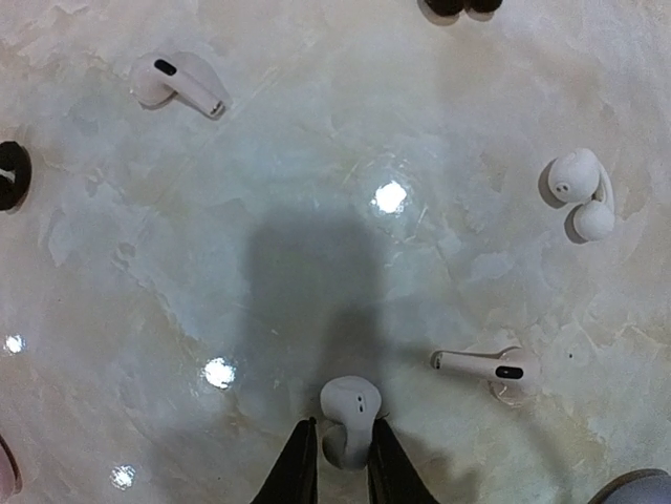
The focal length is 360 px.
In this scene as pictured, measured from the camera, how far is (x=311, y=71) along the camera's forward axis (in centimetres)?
9.7

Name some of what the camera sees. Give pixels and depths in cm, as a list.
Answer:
- plain white earbud [351, 401]: 9.3 cm
- two-lobed white earbud [582, 194]: 8.3 cm
- stemmed earbud [178, 82]: 8.7 cm

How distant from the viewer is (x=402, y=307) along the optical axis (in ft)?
0.319

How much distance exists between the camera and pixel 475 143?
0.095 meters

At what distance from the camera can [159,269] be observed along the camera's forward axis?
10.0cm

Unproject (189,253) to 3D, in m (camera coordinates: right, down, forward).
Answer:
(-0.044, 0.001, 0.099)

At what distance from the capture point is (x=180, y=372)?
101mm

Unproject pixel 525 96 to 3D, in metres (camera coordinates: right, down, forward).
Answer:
(0.059, -0.048, 0.094)

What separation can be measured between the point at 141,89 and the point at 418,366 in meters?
0.117

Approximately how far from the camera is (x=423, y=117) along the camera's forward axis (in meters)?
0.096

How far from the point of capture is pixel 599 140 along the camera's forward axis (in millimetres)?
93

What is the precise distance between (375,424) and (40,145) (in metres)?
0.153

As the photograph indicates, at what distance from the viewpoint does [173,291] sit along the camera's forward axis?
0.328 ft

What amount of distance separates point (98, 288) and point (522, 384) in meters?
0.134

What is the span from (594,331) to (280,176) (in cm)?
11.1
